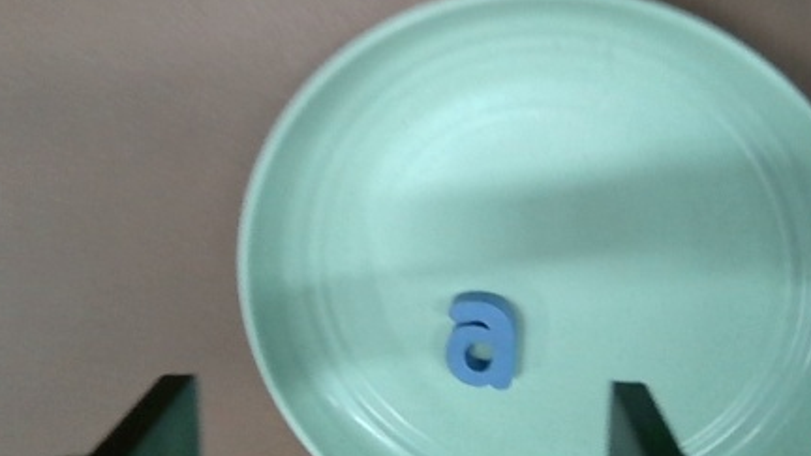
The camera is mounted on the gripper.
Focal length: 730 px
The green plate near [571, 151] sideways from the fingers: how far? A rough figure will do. 5 centimeters to the right
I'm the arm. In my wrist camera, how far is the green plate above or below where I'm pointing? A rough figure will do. 5 centimeters up
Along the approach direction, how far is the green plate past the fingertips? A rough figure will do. 8 centimeters
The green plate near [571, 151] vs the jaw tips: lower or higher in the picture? higher
